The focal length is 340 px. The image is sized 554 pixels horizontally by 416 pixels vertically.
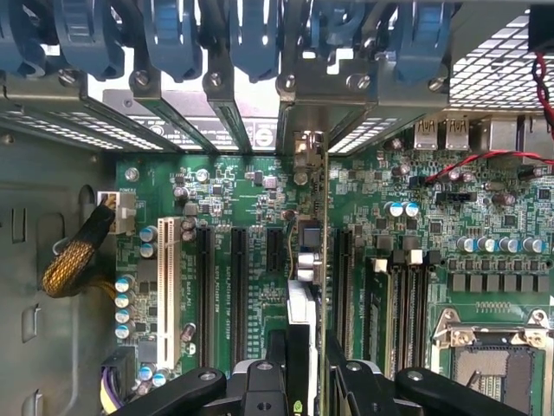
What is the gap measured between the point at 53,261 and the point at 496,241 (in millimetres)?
234

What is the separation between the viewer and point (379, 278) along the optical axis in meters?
0.189

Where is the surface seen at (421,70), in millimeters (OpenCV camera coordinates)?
(37, -36, 86)

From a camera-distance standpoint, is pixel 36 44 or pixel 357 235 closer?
pixel 36 44

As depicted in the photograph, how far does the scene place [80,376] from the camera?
0.588 feet

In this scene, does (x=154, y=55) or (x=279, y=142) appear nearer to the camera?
(x=154, y=55)

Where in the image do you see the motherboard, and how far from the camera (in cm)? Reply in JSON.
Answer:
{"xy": [252, 198], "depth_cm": 20.4}

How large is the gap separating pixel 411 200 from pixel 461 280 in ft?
0.184

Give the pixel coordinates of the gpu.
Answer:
[305, 286]

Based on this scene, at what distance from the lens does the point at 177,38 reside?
0.080 metres

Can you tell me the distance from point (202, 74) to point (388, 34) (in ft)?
0.168

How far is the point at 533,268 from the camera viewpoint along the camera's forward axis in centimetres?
20.7

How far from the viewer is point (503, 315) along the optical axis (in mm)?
208

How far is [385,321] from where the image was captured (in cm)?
19.8

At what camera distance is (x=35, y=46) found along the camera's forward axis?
8.5cm

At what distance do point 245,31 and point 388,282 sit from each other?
0.144 meters

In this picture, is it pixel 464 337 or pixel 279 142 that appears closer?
pixel 279 142

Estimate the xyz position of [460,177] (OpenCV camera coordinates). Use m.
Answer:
(0.107, -0.020, 0.196)

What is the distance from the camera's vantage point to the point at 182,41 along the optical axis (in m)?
0.080
